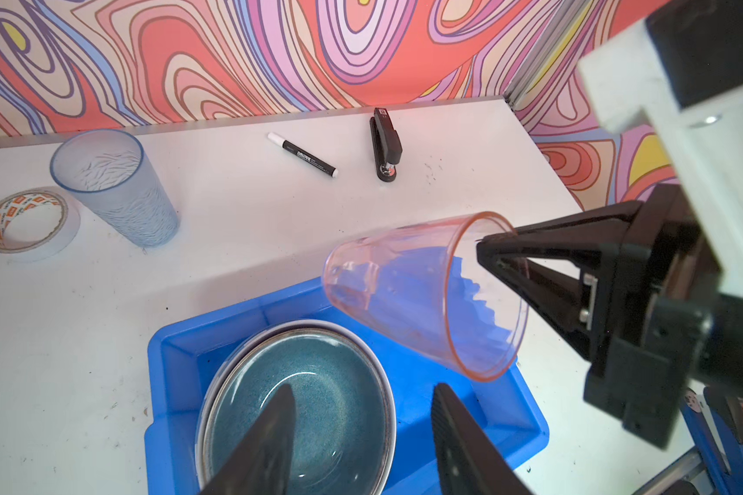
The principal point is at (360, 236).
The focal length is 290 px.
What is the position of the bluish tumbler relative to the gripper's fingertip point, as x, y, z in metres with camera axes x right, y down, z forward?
(-0.259, -0.093, 0.216)
